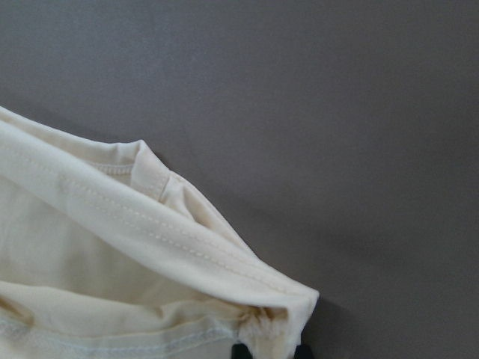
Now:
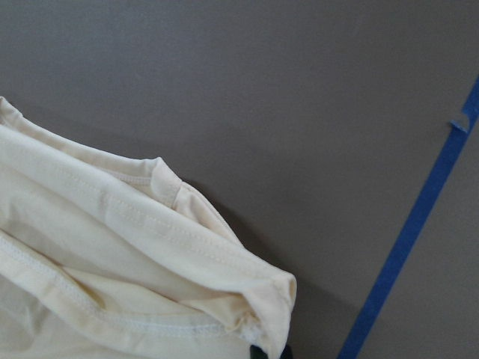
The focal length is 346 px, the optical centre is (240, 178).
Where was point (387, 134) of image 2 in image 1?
out of view
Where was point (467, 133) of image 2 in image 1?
out of view
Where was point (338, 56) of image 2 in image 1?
out of view
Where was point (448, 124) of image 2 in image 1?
out of view
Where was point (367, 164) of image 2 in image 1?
out of view
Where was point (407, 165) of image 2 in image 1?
out of view
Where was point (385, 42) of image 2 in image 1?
out of view
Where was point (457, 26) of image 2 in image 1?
out of view
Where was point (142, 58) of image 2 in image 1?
out of view
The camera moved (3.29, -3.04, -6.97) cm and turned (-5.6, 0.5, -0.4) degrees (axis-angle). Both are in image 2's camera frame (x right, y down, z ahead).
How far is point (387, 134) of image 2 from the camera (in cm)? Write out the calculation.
In image 1: out of view, so can't triangulate
Estimated depth ≈ 21.4 cm
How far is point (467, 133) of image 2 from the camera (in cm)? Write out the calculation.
In image 1: out of view, so can't triangulate
Estimated depth ≈ 20.5 cm
